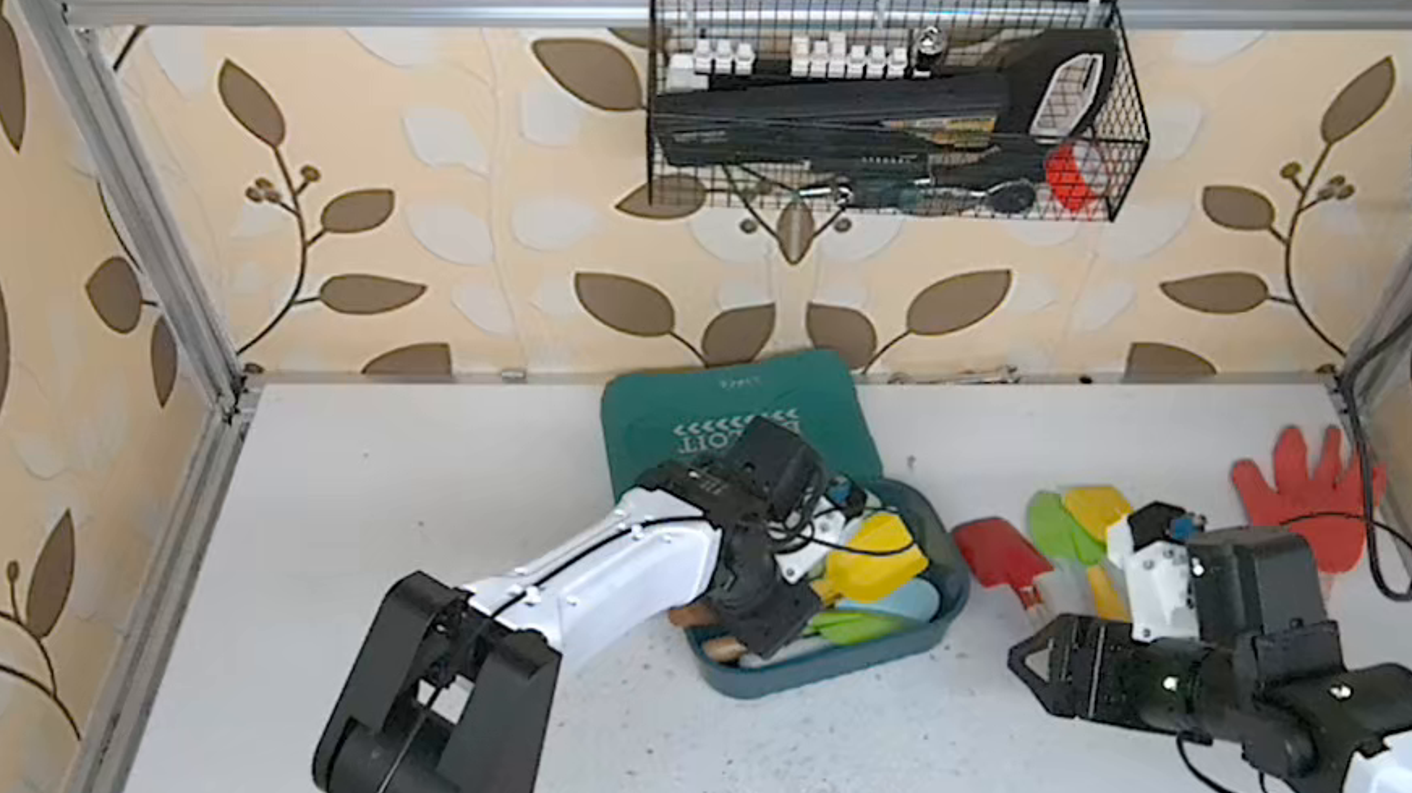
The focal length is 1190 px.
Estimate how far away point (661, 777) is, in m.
0.955
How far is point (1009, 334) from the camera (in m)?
1.218
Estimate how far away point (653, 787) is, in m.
0.954
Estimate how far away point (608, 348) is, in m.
1.231
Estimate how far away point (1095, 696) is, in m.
0.743
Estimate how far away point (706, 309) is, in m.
1.201
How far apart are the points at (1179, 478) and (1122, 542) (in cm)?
39.8
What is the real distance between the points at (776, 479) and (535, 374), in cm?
52.6
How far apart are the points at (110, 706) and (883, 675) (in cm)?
67.8
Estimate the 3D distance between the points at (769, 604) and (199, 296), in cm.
69.0
